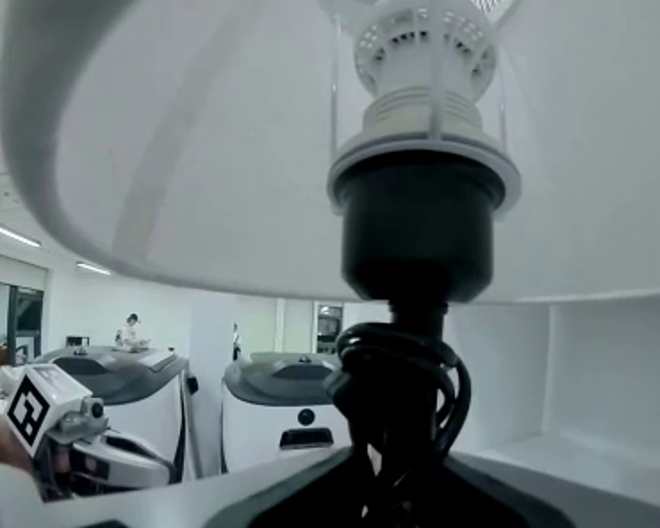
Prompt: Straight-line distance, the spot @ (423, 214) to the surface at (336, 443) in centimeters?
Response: 84 centimetres

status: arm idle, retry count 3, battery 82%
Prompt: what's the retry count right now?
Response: The retry count is 3.

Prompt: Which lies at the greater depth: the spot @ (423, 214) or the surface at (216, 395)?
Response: The surface at (216, 395)

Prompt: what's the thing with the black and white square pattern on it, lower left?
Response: a white device with a fiducial marker

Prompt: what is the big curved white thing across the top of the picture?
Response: It looks like a lampshade, seen from below.

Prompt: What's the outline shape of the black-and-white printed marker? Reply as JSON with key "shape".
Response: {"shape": "square"}

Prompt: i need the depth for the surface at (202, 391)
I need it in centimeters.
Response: 128 centimetres

